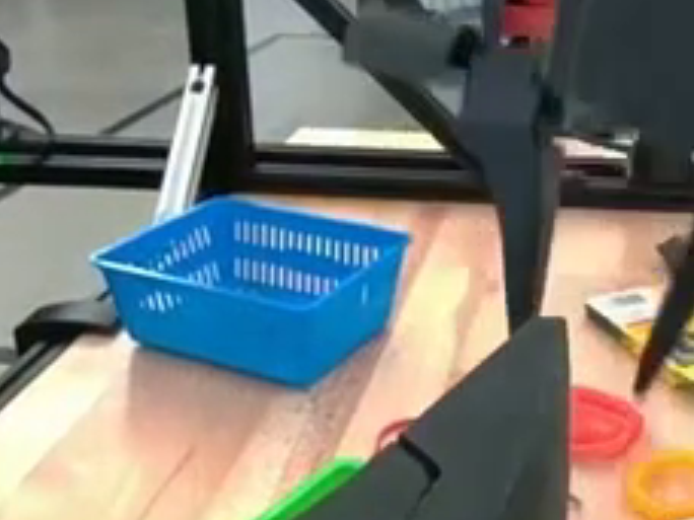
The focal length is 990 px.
Input: Is the spot at x=522, y=269 set back farther from the camera than the spot at x=168, y=10? Yes or no?
Output: no
Input: Is the spot at x=114, y=114 set back farther from the camera than the spot at x=677, y=424? Yes or no?
Output: yes
Input: Is the spot at x=296, y=101 set back farther from the camera than the spot at x=235, y=7? Yes or no?
Output: yes
